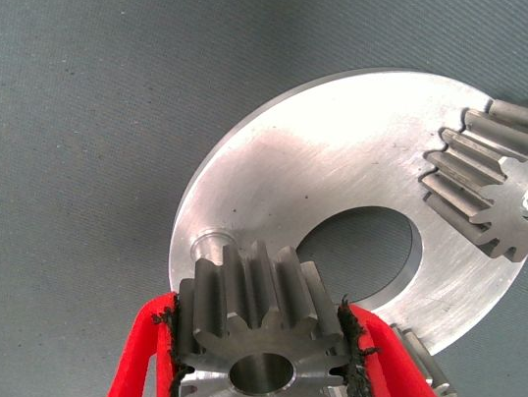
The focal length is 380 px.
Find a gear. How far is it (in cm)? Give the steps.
Location: (260, 339)
Endpoints: (177, 341), (340, 327)
Span in the image = √((340 − 177)² + (341 − 327)²) = 164 px
Real span ≈ 3.5 cm
Distance = focal length × real span ÷ span in the image = 380 × 3.5 ÷ 164 = 8.1 cm
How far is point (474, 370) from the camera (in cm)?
19.5
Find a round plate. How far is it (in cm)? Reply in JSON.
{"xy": [339, 144], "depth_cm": 11.9}
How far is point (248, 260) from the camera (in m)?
0.095
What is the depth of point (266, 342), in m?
0.081
